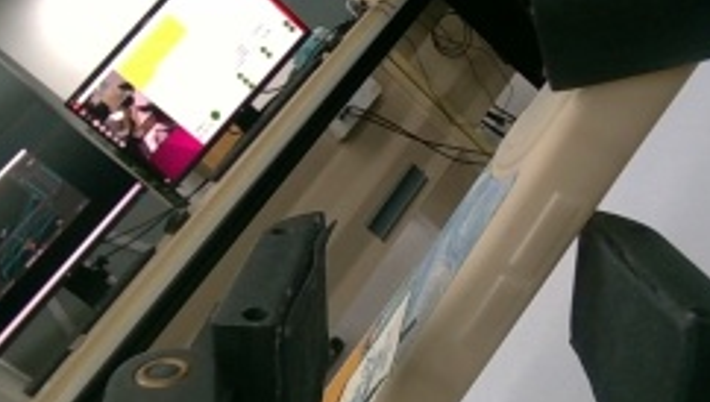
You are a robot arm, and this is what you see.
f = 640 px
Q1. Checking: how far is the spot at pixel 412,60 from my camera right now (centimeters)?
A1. 166.2 cm

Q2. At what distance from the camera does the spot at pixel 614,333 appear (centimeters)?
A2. 8.4 cm

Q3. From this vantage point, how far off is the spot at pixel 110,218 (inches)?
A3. 68.2 in

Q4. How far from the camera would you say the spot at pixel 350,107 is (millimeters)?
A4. 1541 mm

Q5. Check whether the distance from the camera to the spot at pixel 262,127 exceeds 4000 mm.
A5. no

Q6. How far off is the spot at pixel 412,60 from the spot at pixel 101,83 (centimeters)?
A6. 82.1 cm

